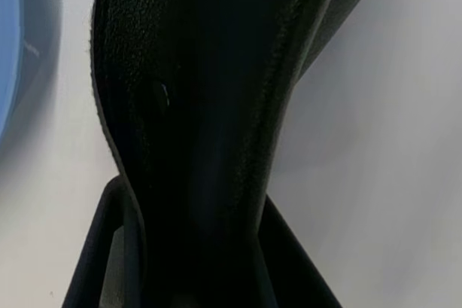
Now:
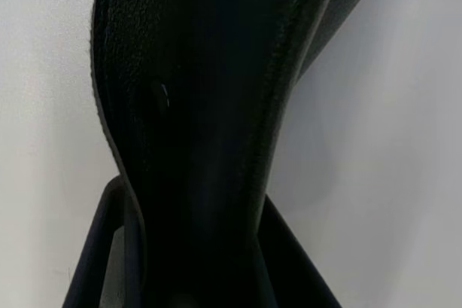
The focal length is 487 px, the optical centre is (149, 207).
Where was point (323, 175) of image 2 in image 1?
[400, 183]
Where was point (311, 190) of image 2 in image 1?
[386, 197]
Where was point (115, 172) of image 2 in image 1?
hidden
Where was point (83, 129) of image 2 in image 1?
hidden
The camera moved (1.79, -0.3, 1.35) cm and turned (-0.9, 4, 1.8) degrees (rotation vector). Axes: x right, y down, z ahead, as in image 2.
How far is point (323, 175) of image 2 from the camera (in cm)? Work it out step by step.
In image 1: (400, 183)
Lens distortion: small
Corrected for the turn = (400, 183) rotated by (0.9, -4, -1.8) degrees = (358, 169)
Disparity in x = 358 - 323 = 35 px
Pixels from centre = 358 - 149 = 209 px
Depth = (focal length × move right - pixels from centre × move ahead) / disparity = (487 × 1.79 - 209 × 1.35) / 35 = (871.73 - 282.15) / 35 = 589.58 / 35 = 16.8 cm
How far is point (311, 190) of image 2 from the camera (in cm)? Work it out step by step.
In image 1: (386, 197)
Lens distortion: small
Corrected for the turn = (386, 197) rotated by (0.9, -4, -1.8) degrees = (345, 183)
Disparity in x = 345 - 311 = 34 px
Pixels from centre = 345 - 149 = 196 px
Depth = (focal length × move right - pixels from centre × move ahead) / disparity = (487 × 1.79 - 196 × 1.35) / 34 = (871.73 - 264.6) / 34 = 607.13 / 34 = 17.9 cm
